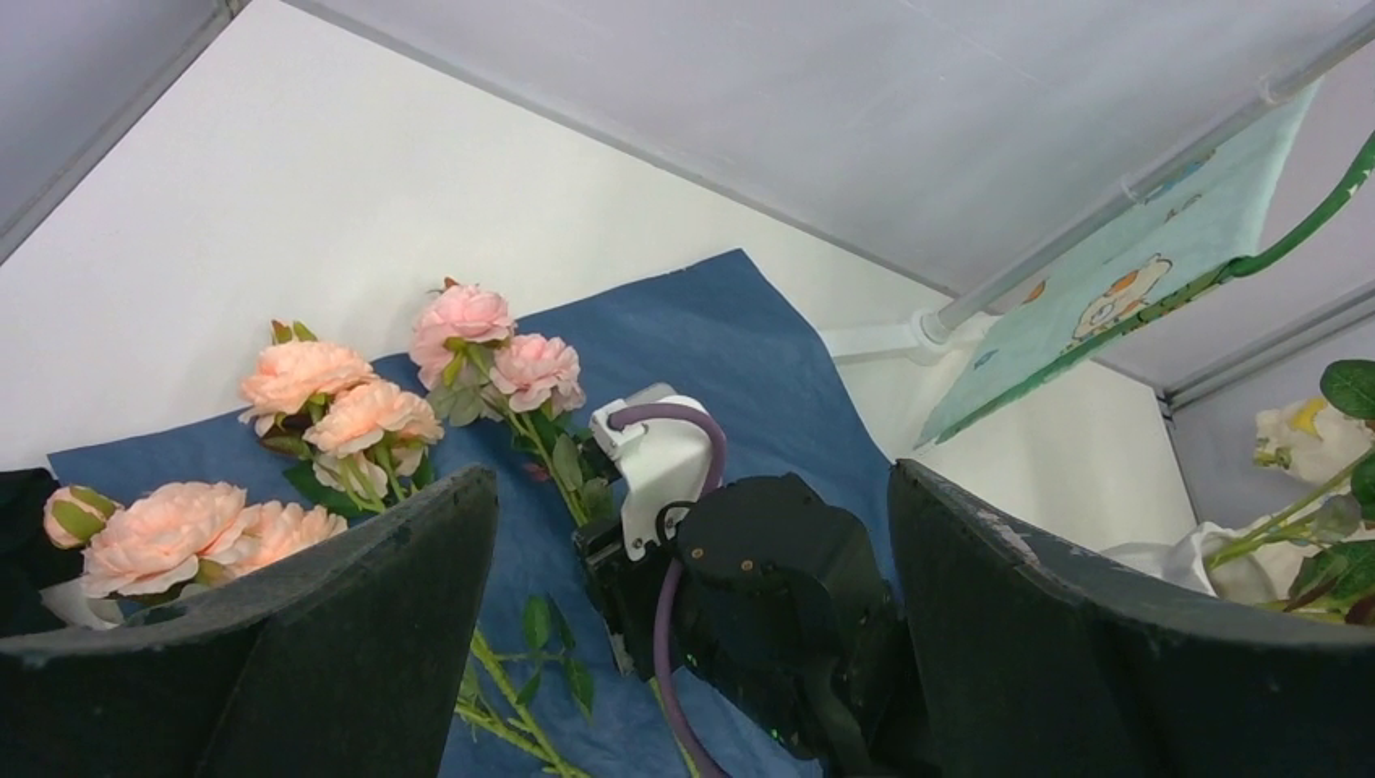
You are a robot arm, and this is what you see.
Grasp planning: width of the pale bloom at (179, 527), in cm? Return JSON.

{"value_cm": 4}

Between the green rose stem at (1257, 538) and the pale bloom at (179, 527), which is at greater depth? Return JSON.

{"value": "green rose stem"}

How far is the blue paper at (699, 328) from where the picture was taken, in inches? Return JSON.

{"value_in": 25}

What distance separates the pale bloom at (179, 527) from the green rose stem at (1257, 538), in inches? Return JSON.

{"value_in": 22}

